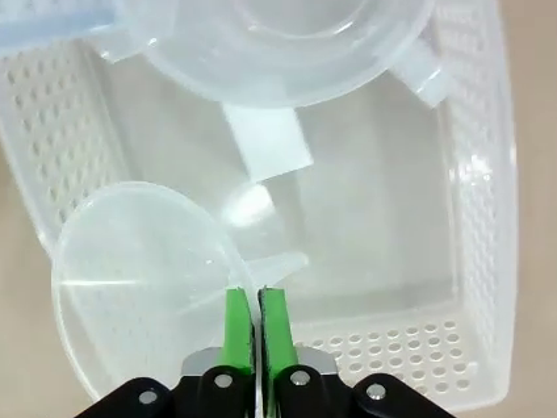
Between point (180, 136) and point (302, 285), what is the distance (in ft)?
0.39

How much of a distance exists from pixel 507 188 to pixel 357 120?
94 millimetres

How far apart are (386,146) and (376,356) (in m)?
0.12

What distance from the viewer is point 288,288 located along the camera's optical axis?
0.984ft

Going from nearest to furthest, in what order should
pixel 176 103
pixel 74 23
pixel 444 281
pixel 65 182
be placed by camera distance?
pixel 74 23
pixel 65 182
pixel 176 103
pixel 444 281

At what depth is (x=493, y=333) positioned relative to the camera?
8.74 inches

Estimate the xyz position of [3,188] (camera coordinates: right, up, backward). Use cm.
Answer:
(-19.2, 1.3, -29.4)

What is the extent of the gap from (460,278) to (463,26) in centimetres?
15.8

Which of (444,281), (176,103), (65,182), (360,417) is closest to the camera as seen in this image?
(360,417)

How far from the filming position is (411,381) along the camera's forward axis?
24.7cm

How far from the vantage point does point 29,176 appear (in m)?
0.20

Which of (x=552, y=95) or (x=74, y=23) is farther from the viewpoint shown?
(x=552, y=95)

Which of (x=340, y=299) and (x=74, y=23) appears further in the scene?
(x=340, y=299)

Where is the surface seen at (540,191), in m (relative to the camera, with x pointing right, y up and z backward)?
(0.156, 0.009, -0.254)

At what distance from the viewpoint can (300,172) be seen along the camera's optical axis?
0.873 feet

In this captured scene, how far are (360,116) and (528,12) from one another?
0.11 m

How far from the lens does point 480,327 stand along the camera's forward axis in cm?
24.9

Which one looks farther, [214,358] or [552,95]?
[552,95]

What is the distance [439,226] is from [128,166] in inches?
7.45

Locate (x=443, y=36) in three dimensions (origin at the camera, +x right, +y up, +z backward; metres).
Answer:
(0.084, 0.085, -0.218)

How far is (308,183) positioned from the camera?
0.27m

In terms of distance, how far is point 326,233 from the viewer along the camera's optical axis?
280mm

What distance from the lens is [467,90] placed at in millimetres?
201
